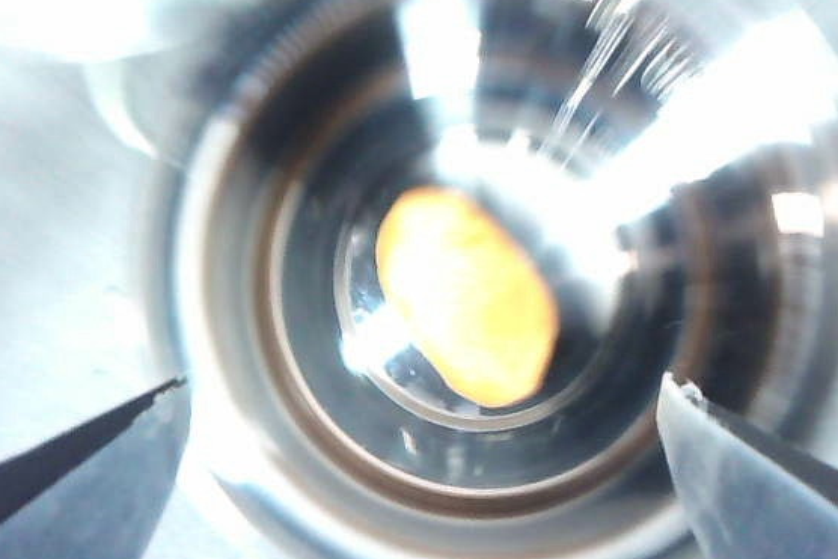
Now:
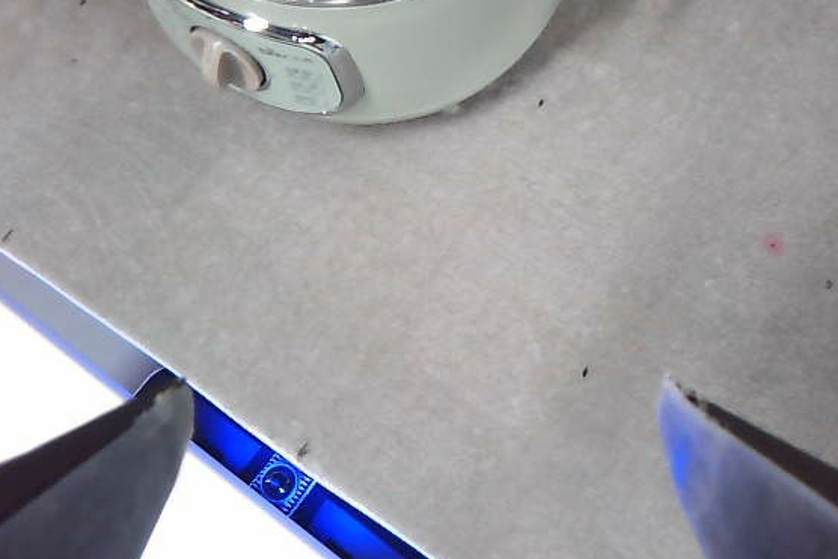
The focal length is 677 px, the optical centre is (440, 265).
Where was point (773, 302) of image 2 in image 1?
out of view
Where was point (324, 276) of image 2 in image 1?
out of view
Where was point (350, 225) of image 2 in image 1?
out of view
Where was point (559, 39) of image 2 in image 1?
hidden
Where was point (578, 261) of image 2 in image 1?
out of view
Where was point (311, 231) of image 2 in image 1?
out of view
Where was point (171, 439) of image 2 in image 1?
on the gripper
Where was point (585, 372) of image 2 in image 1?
out of view
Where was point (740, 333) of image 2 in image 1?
out of view
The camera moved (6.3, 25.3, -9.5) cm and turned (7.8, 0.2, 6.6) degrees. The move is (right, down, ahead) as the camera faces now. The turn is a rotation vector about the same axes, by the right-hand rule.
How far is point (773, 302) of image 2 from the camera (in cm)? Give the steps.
Match in image 1: out of view, so can't triangulate
Depth by eye ≈ 39.1 cm
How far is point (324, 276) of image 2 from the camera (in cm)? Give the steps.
Match in image 1: out of view, so can't triangulate
Depth by eye ≈ 39.9 cm
